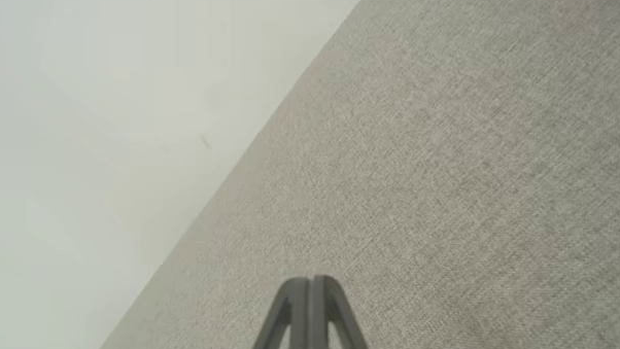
**Looking at this photo, what's the depth of the point at column 362, row 151?**
About 29.3cm

**Please estimate how far the point at column 345, row 161 lies from the point at column 414, row 336.**
About 14.4cm

**How far is it from the point at column 454, row 41 over to the point at column 362, row 151?**
About 7.5cm

**The point at column 334, row 224 is how far from the point at column 369, row 152?**
About 4.7cm

